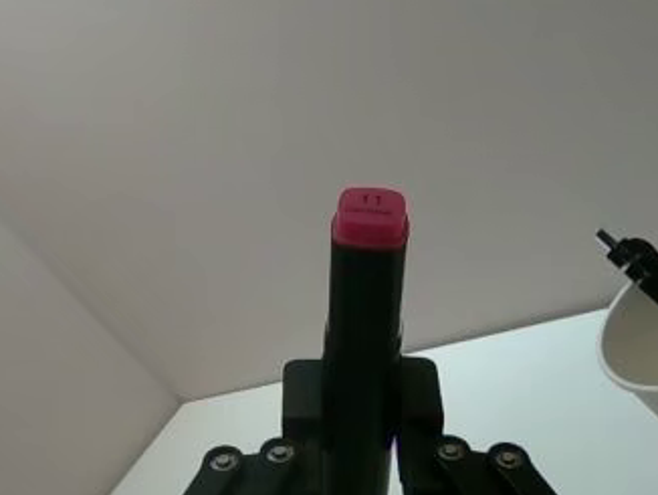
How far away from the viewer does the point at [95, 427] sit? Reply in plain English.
The z-distance from the camera to the point at [95, 427] is 97.6cm.
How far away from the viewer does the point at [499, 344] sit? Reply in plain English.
The z-distance from the camera to the point at [499, 344] is 60.8cm.
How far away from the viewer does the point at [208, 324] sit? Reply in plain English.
The z-distance from the camera to the point at [208, 324] is 87.2cm.
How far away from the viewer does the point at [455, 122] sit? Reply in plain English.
The z-distance from the camera to the point at [455, 122] is 51.4cm.
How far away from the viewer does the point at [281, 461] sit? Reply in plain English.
The z-distance from the camera to the point at [281, 461] is 15.3cm.
